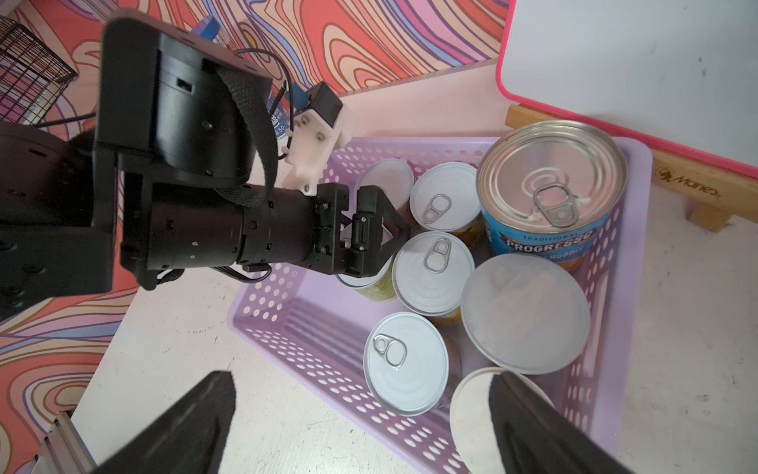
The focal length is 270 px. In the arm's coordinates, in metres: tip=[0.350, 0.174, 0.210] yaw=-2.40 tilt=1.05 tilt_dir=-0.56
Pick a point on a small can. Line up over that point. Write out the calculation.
Small can: pixel (432, 269)
Going straight down, the gripper lands at: (443, 394)
Offset right in the image ~ 0.003 m
Offset up in the image ~ 0.096 m
Image right, in the arm's axes = (cos(yaw), sin(yaw)) = (cos(-2.40), sin(-2.40)) = (-0.737, -0.675)
Image up, in the arm's axes = (-sin(yaw), cos(yaw)) = (0.675, -0.737)
Move = offset right * image right + offset up * image up = 0.003 * (-0.737, -0.675) + 0.096 * (0.675, -0.737) = (0.063, -0.073) m
Goal = tip + move = (0.350, 0.174) + (0.063, -0.073) = (0.413, 0.101) m
Distance to move = sqrt(0.063**2 + (-0.073)**2) = 0.096 m
Lined up before moving (within 0.02 m)? 0.096 >= 0.02, so no
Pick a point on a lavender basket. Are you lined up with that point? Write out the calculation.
Lavender basket: pixel (285, 315)
Going straight down, the gripper lands at: (443, 394)
Offset right in the image ~ -0.216 m
Offset up in the image ~ 0.092 m
Image right, in the arm's axes = (cos(yaw), sin(yaw)) = (cos(-2.40), sin(-2.40)) = (-0.737, -0.675)
Image up, in the arm's axes = (-sin(yaw), cos(yaw)) = (0.675, -0.737)
Move = offset right * image right + offset up * image up = -0.216 * (-0.737, -0.675) + 0.092 * (0.675, -0.737) = (0.221, 0.078) m
Goal = tip + move = (0.350, 0.174) + (0.221, 0.078) = (0.571, 0.252) m
Distance to move = sqrt(0.221**2 + 0.078**2) = 0.234 m
Lined up (within 0.02 m)? 0.234 >= 0.02, so no
